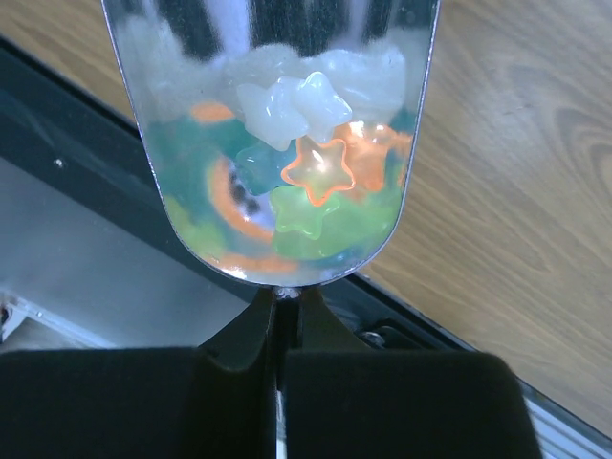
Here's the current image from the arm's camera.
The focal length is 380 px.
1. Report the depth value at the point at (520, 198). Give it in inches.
around 9.1 in
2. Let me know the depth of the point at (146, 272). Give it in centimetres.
around 42.7 cm
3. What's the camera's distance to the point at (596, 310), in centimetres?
around 28.2 cm
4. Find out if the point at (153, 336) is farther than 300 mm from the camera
yes
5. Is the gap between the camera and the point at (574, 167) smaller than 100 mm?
no
